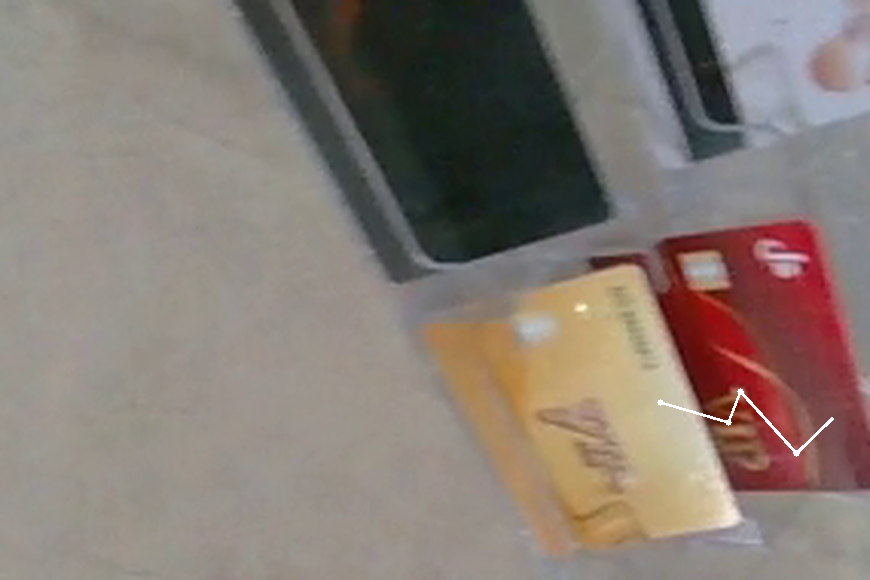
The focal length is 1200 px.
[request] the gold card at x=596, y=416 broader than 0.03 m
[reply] yes
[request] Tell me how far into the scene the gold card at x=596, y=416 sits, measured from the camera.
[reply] The distance from the camera to the gold card at x=596, y=416 comes out to 0.295 m.
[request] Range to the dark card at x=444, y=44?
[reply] The distance between the lens and the dark card at x=444, y=44 is 0.233 m.
